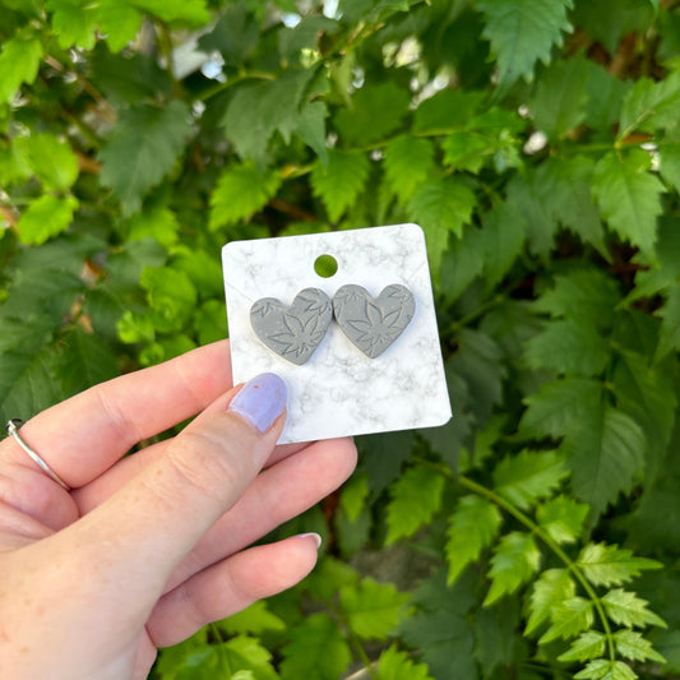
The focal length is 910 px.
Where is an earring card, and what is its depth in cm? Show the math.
Pixel: (337, 357)
Edge pixels: (253, 240), (434, 424)
Size in pixels = sqrt((434 - 253)^2 + (424 - 240)^2) = 258 px
Actual size: about 6.3 cm
Depth = focal length * actual size / size in pixels = 910 * 6.3 / 258 = 22.2 cm
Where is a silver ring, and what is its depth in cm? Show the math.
Pixel: (33, 454)
Edge pixels: (8, 421), (66, 490)
Size in pixels = sqrt((66 - 8)^2 + (490 - 421)^2) = 90 px
Actual size: about 2.2 cm
Depth = focal length * actual size / size in pixels = 910 * 2.2 / 90 = 22.2 cm
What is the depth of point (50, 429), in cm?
22.4
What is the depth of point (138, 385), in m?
0.232
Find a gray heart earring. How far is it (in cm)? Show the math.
Pixel: (373, 315)
Edge pixels: (336, 319), (415, 311)
Size in pixels = sqrt((415 - 336)^2 + (319 - 311)^2) = 79 px
Actual size: about 1.9 cm
Depth = focal length * actual size / size in pixels = 910 * 1.9 / 79 = 21.9 cm
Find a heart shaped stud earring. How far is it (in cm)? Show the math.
Pixel: (292, 324)
Edge pixels: (255, 333), (332, 314)
Size in pixels = sqrt((332 - 255)^2 + (333 - 314)^2) = 79 px
Actual size: about 1.9 cm
Depth = focal length * actual size / size in pixels = 910 * 1.9 / 79 = 21.9 cm
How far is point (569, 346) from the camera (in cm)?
26.3
